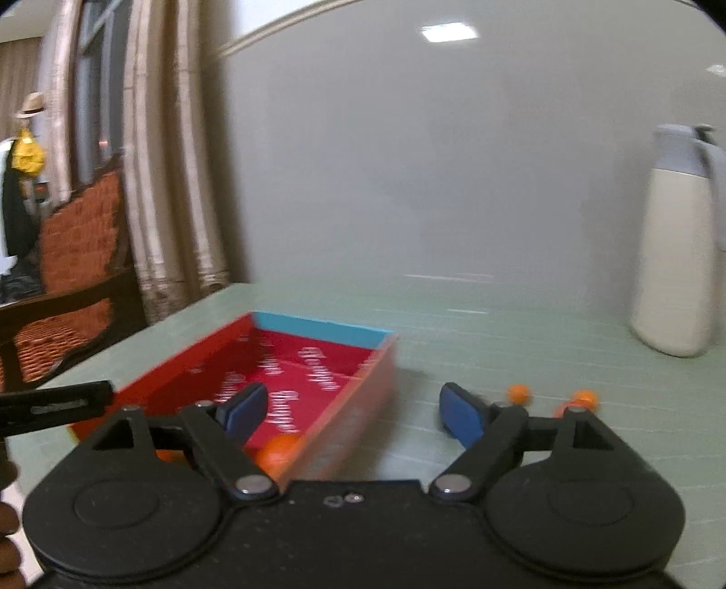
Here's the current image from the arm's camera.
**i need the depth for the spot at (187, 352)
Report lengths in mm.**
280 millimeters

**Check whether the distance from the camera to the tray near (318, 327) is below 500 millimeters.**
yep

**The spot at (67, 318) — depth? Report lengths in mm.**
1013 millimeters

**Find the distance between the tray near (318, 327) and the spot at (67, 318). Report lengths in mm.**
1347 millimeters

